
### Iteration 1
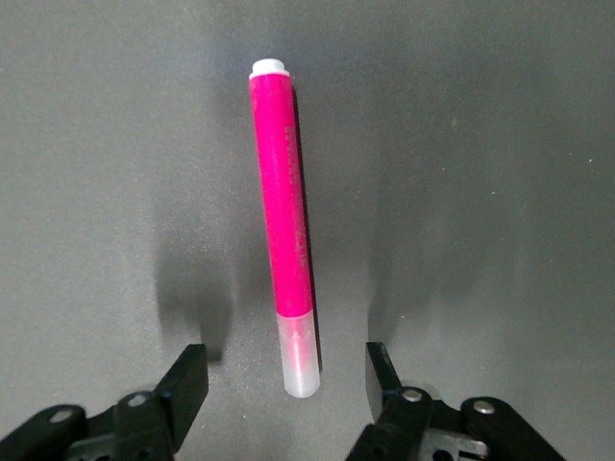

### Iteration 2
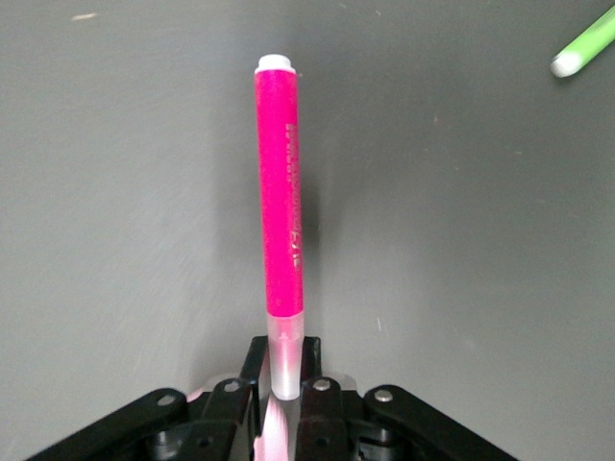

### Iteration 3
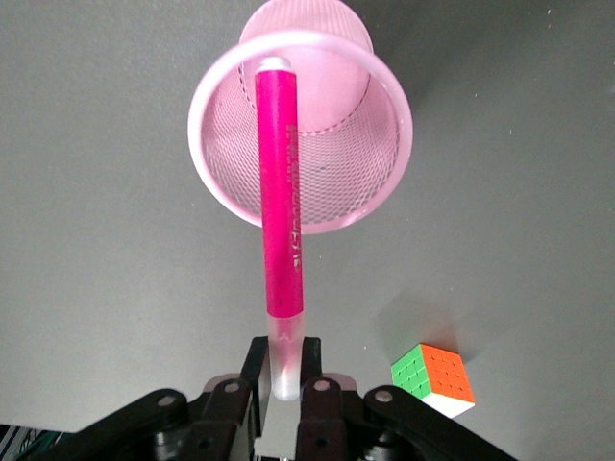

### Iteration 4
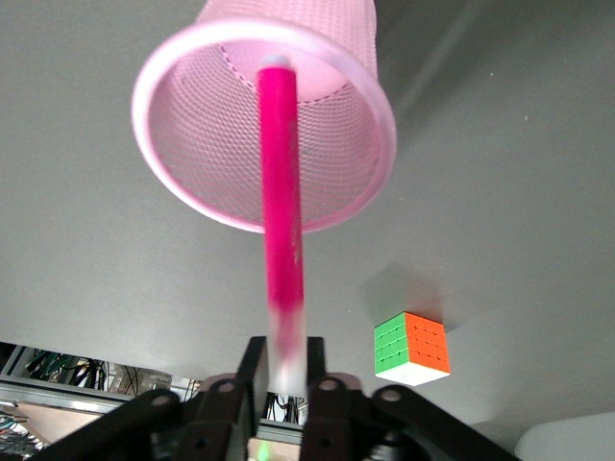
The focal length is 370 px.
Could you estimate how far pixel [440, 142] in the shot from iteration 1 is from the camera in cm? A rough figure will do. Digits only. 15
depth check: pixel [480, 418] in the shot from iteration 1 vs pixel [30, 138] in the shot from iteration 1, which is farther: pixel [30, 138] in the shot from iteration 1
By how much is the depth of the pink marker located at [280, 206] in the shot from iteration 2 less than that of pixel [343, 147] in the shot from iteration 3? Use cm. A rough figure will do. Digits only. 8
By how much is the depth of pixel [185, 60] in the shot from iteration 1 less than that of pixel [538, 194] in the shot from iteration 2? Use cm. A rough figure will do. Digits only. 11
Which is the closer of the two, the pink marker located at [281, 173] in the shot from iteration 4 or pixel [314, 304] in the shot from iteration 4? pink marker located at [281, 173] in the shot from iteration 4
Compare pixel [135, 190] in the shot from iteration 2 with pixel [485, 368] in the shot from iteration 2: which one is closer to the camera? pixel [135, 190] in the shot from iteration 2
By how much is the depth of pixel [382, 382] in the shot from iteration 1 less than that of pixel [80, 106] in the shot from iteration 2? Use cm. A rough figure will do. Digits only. 9
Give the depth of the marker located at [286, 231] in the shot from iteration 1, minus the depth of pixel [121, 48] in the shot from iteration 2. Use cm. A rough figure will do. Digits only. -6
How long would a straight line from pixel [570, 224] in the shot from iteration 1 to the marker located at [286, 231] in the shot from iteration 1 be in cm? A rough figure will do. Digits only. 12
